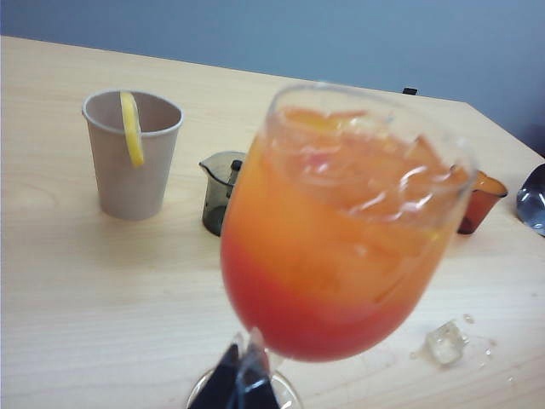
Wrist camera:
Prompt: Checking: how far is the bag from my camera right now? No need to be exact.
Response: I can't spot any bag.

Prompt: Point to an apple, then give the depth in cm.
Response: I can't see the apple here.

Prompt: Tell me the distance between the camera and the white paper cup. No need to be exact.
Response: The white paper cup has a depth from the camera of 32 centimetres.

